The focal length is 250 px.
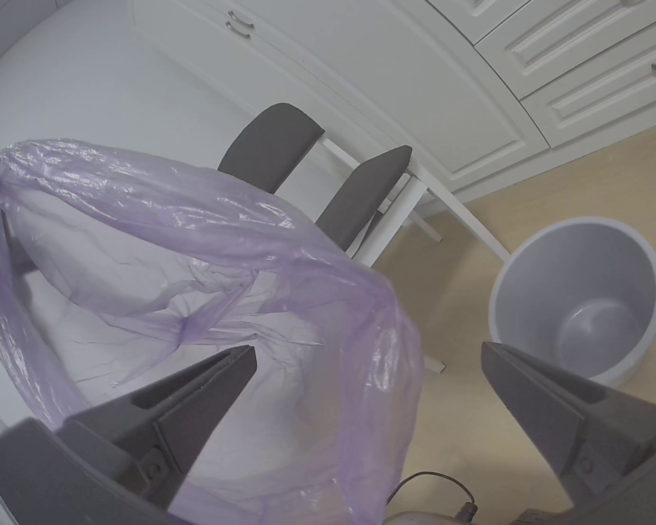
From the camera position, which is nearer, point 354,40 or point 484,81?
point 484,81

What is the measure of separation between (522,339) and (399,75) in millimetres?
684

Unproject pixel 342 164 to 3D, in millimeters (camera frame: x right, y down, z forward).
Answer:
(59, -417, 996)

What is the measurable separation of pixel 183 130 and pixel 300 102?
0.569 meters

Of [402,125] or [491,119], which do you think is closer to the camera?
[491,119]

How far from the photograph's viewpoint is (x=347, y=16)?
438 millimetres

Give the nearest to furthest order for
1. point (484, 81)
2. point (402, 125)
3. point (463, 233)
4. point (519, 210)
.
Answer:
point (484, 81) < point (519, 210) < point (402, 125) < point (463, 233)

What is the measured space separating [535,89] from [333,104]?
61.7 centimetres

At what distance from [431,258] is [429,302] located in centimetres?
19.2

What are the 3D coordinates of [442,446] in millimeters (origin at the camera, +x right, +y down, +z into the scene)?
(243, 435, 466)

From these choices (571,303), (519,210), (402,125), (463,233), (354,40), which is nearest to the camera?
(571,303)

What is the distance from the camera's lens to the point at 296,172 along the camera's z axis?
120.6 cm

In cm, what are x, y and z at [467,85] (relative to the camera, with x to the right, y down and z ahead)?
(34.8, -44.4, 45.9)

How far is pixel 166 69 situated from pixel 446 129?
1.267 m

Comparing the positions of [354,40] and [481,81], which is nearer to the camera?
[481,81]

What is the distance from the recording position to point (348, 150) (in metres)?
0.906

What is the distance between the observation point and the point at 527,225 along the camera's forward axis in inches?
21.58

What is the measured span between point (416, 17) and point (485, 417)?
35.88 inches

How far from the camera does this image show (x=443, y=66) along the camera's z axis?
0.449 meters

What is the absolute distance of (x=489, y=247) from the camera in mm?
509

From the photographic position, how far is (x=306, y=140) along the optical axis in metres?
0.711

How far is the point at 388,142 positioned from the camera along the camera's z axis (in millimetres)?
770

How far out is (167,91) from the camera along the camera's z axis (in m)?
0.868
